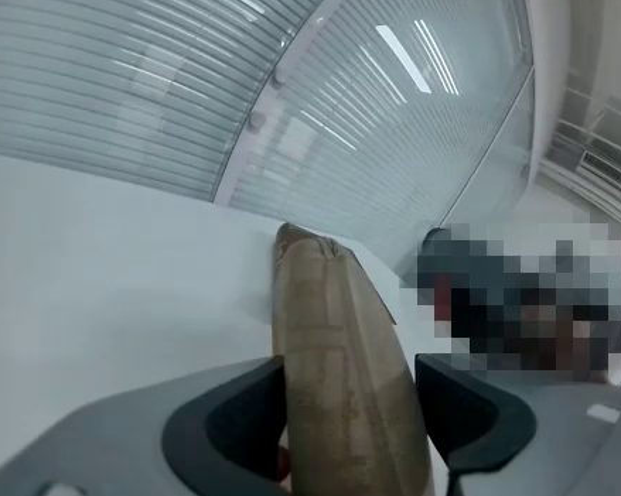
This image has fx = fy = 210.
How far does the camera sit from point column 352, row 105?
48.3 cm.
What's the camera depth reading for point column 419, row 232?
101.9 cm.
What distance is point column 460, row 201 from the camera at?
105.6 cm.
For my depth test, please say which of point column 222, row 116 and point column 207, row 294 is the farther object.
Point column 222, row 116.
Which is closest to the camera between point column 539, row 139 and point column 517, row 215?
Point column 539, row 139.
